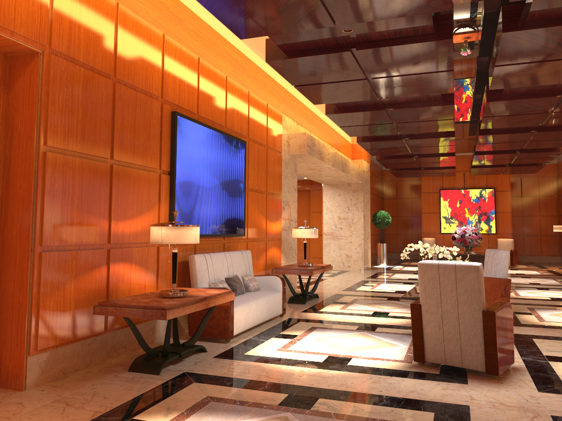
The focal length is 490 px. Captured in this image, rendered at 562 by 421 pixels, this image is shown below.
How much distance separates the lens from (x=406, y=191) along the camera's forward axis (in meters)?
21.6

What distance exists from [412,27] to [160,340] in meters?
4.36

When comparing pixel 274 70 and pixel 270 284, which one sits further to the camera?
pixel 274 70

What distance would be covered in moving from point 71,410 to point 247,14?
362cm

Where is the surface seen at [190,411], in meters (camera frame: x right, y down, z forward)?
(-0.61, 1.49, 3.28)

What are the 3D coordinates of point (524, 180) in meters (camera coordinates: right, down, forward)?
(10.04, -0.45, 20.01)

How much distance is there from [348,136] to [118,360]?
11.6 metres

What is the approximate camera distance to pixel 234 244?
23.3 feet

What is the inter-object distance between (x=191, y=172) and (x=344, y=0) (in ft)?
8.88

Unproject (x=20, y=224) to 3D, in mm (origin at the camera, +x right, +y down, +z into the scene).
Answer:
(-2045, 262, 3810)

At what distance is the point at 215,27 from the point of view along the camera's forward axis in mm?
6787

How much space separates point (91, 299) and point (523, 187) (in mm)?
19585

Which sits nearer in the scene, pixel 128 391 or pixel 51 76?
pixel 128 391

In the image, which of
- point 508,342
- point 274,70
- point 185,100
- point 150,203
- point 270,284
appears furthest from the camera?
point 274,70

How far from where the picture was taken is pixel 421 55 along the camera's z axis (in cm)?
569

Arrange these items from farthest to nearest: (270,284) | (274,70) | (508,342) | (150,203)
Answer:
1. (274,70)
2. (270,284)
3. (150,203)
4. (508,342)

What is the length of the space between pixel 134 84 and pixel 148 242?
163 centimetres

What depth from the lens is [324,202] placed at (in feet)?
51.5

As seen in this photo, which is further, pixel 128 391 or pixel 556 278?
pixel 556 278

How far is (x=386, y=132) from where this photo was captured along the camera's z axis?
10214 millimetres

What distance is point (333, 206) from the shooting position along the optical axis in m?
15.6

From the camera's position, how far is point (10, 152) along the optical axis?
3.90 m

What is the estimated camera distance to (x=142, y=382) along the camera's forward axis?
3.89 meters
